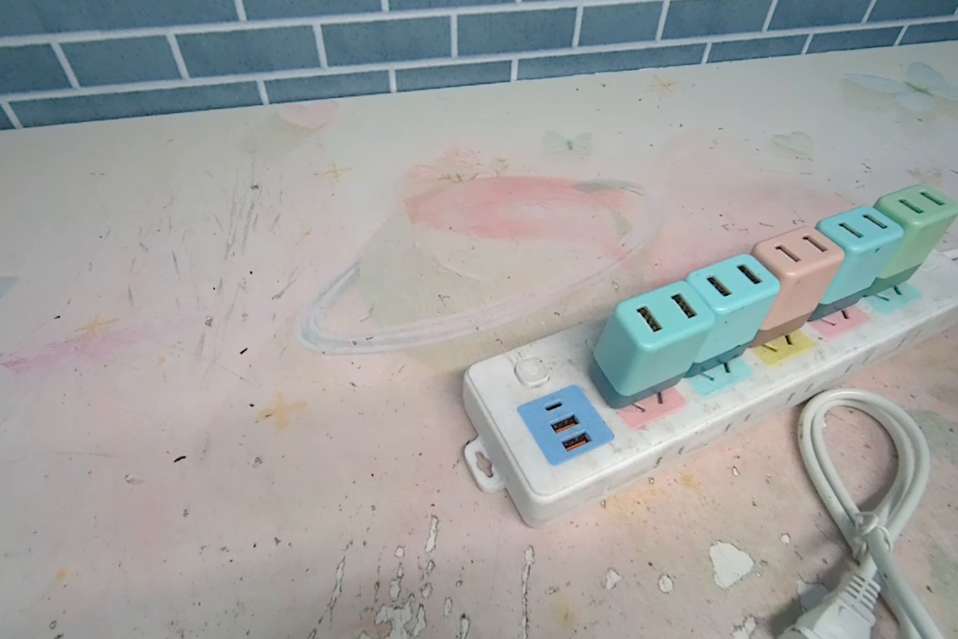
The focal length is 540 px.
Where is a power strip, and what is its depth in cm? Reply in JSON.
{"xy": [768, 380], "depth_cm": 27.2}
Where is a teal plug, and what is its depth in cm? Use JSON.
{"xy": [736, 285], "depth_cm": 24.6}
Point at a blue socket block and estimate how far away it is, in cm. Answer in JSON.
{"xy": [569, 430], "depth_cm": 25.3}
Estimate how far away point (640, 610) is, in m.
0.235
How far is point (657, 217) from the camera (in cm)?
40.6
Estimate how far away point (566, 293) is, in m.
0.354
